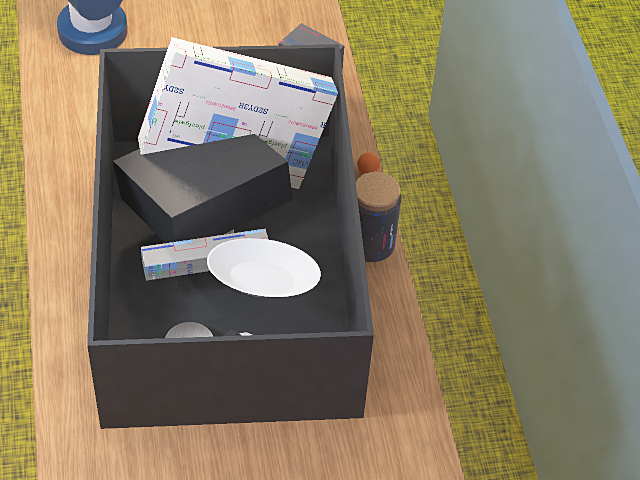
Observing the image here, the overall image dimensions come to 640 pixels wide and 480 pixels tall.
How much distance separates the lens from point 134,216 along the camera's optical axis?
2.314 metres

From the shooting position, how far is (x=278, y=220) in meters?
2.322

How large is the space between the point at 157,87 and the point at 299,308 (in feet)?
1.393

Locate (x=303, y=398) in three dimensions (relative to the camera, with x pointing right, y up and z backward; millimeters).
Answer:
(-25, -237, -2027)

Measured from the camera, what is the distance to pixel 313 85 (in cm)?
220.5

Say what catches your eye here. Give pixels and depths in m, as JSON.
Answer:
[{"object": "ball", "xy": [368, 162], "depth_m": 2.371}]

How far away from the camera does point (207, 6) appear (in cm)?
266.5

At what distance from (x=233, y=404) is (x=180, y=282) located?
0.942 feet

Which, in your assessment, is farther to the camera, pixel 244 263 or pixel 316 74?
pixel 316 74

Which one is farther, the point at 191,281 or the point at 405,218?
the point at 405,218

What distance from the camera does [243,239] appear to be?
6.893 ft

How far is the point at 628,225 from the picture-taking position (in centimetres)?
210.5

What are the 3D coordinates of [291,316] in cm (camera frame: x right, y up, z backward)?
(-4.6, -12.4, -219.5)

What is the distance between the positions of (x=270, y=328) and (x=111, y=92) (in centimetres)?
50.6

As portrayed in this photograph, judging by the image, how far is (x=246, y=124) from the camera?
7.268 feet

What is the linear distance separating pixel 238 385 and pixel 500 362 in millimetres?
1069

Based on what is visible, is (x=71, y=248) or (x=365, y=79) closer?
(x=71, y=248)

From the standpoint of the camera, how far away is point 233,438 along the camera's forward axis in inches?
80.72
